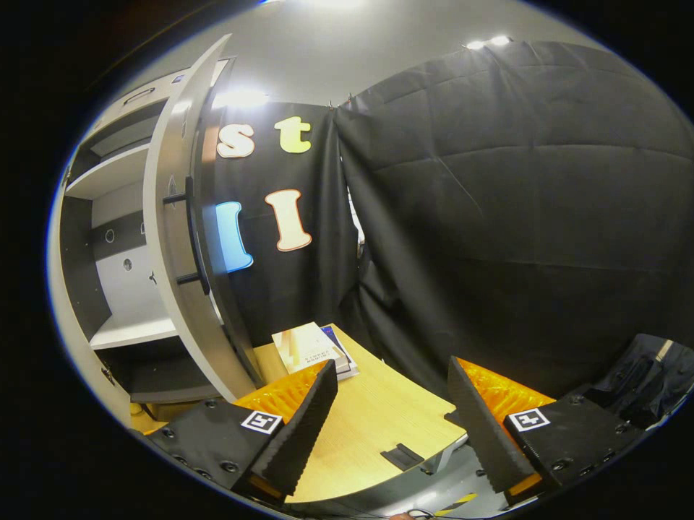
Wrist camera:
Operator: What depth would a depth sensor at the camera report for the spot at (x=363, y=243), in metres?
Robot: 1.156
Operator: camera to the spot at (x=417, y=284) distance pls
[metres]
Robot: 0.828
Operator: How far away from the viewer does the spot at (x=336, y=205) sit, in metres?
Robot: 1.117
